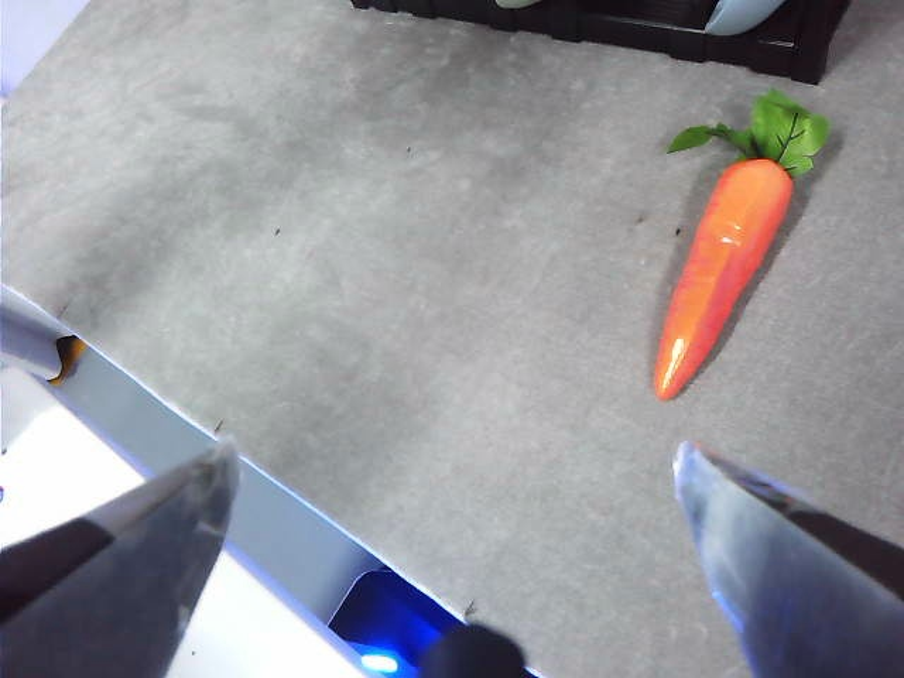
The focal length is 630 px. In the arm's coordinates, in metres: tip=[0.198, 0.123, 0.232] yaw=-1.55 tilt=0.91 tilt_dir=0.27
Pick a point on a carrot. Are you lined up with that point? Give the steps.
Carrot: at (783, 137)
Going straight down, the gripper lands at: (590, 592)
Offset right in the picture ≈ 0.132 m
Offset up in the picture ≈ 0.225 m
Picture right, in the arm's axes = (cos(yaw), sin(yaw)) = (cos(-1.55), sin(-1.55)) = (0.021, -1.000)
Picture up, in the arm's axes = (-sin(yaw), cos(yaw)) = (1.000, 0.021)
Move = offset right × picture right + offset up × picture up = 0.132 × (0.021, -1.000) + 0.225 × (1.000, 0.021) = (0.228, -0.127) m
New position = tip + move = (0.198, 0.123) + (0.228, -0.127) = (0.426, -0.004) m
Length of the move = √(0.228² + (-0.127)²) = 0.261 m
Lined up (within 0.02 m)? 0.261 ≥ 0.02, so no
